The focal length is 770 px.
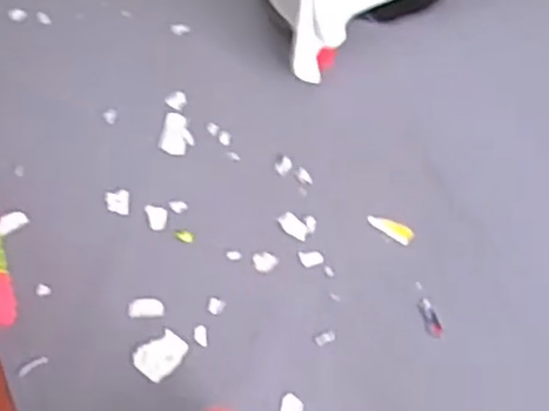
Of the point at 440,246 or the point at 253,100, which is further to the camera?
the point at 253,100

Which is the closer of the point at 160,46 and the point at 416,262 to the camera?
the point at 416,262

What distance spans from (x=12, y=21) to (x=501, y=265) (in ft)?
4.816

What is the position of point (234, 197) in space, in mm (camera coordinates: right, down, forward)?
(-94, -18, 1809)

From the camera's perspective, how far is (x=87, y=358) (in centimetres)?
159.6

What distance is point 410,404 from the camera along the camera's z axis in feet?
5.149

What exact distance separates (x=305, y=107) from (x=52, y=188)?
648 millimetres

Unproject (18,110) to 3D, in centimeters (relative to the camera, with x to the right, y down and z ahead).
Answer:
(-65.7, -24.2, 198.2)

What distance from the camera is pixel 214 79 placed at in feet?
6.477

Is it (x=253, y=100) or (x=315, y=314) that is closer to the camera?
(x=315, y=314)

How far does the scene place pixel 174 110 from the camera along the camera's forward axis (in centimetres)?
195.1

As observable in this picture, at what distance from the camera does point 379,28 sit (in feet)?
6.582

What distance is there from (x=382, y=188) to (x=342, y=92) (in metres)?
0.287

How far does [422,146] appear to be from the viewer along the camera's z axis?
1.886 metres

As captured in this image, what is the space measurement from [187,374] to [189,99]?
726 mm

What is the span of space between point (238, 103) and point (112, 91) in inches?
13.18

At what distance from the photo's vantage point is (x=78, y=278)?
169.0 centimetres

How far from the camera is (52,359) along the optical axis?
1.602m

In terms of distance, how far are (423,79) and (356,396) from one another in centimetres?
89.0

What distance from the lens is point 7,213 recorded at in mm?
1807

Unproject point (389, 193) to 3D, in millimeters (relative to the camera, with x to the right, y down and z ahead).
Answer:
(272, -29, 1809)
